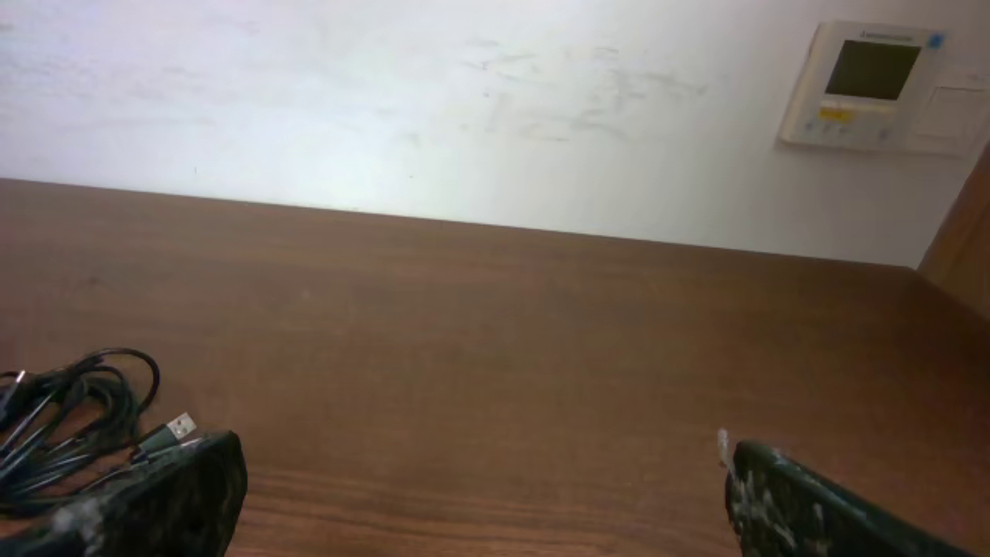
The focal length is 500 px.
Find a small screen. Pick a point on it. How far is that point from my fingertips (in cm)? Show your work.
Where the fingertips would meet: at (489, 461), depth ≈ 9.5 cm
Small screen: at (867, 84), depth ≈ 54.2 cm
Ahead = object depth - fingertip depth = 54.2 - 9.5 = 44.7 cm
Right of the fingertips ≈ 41.1 cm
Down from the fingertips ≈ -24.5 cm
Straight-line distance = sqrt(ahead^2 + right^2 + down^2) = sqrt(44.7^2 + 41.1^2 + (-24.5)^2) = 65.5 cm
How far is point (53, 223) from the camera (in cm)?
52.8
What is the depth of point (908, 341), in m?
0.485
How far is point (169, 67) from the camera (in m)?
0.553
